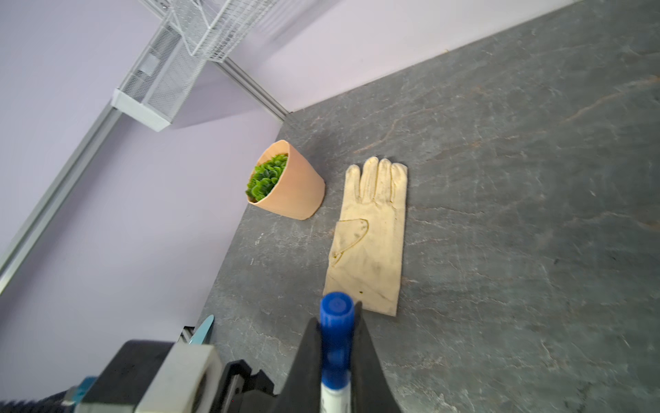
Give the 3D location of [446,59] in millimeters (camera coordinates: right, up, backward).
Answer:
(212, 245, -437)

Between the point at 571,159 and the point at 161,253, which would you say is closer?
the point at 571,159

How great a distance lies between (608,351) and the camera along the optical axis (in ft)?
0.618

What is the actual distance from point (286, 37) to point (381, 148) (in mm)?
379

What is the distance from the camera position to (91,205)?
1.792 feet

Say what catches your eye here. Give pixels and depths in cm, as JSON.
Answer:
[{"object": "cream glove", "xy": [371, 236], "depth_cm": 37.9}, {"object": "potted green plant", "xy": [289, 182], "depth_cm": 42.5}, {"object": "blue pen cap", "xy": [335, 332], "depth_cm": 7.9}]

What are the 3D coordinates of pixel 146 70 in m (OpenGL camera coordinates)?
(-0.460, 0.293, -0.566)

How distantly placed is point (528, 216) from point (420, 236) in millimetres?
122

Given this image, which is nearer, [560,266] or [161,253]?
[560,266]

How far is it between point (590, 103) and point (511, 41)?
0.163 meters

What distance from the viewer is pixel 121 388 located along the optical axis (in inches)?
3.97

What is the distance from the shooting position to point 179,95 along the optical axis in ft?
1.724

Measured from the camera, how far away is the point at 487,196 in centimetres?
29.4

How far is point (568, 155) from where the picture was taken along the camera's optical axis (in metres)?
0.257

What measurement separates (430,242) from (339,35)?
0.465 meters

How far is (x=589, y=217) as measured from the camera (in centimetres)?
22.7

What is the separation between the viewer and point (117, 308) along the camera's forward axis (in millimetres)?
583
